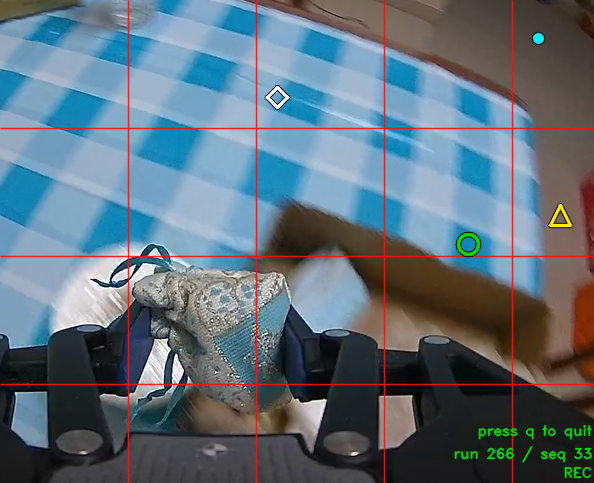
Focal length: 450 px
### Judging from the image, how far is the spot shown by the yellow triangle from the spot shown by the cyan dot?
About 51.7 inches

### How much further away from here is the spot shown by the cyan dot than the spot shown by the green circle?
About 69.9 inches

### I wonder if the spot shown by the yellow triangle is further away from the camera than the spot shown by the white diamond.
Yep

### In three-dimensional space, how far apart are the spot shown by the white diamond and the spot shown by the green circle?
About 10.4 inches

